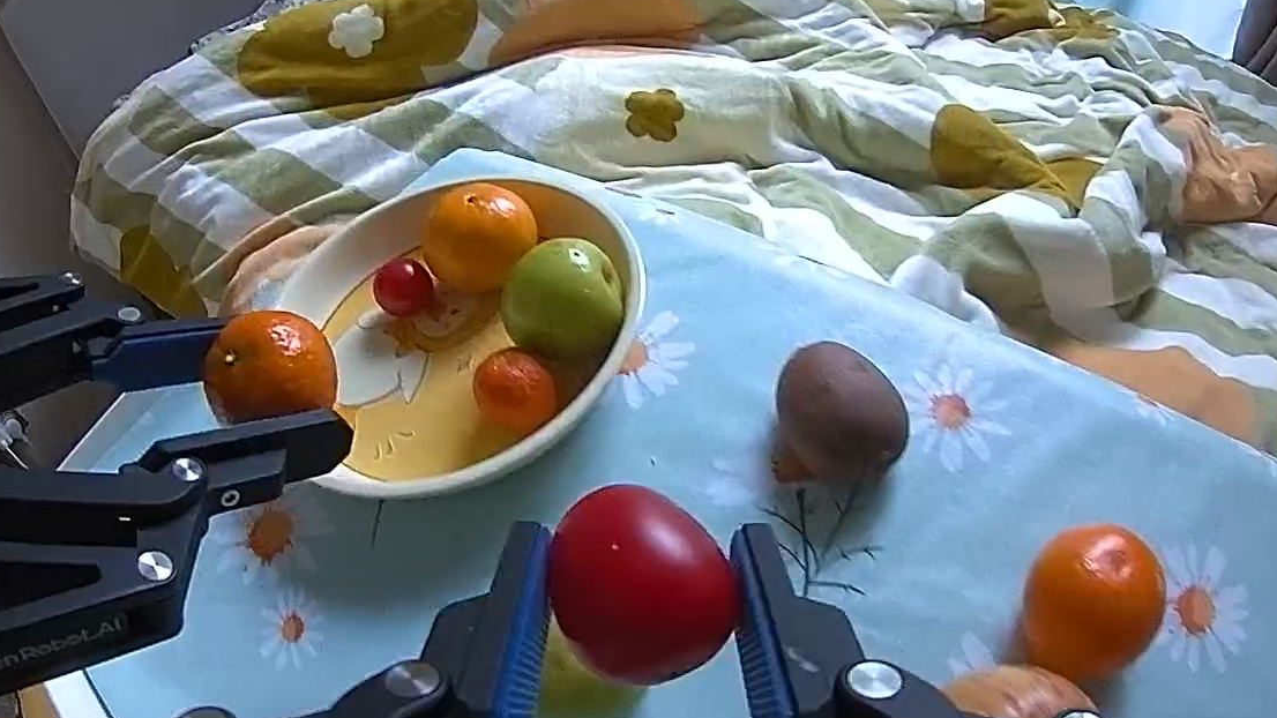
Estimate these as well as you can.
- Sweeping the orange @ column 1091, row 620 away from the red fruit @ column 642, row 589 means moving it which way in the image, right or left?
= right
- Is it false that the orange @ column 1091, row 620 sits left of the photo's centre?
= yes
